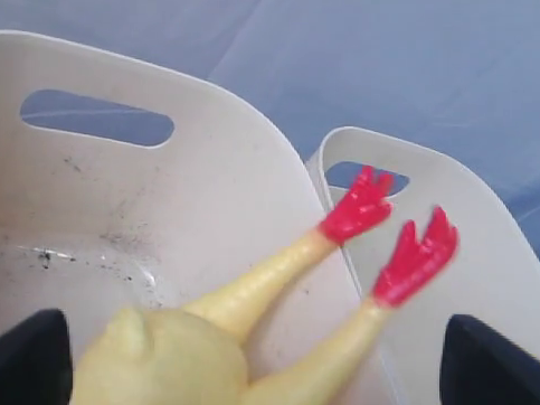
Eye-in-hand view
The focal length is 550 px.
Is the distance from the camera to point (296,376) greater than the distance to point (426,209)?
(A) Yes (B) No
B
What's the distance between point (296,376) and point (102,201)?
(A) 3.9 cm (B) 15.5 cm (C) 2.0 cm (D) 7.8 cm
B
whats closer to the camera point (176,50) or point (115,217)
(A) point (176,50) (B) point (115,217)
B
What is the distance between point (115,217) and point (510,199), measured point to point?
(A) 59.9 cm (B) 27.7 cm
A
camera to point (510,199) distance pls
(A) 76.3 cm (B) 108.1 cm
A
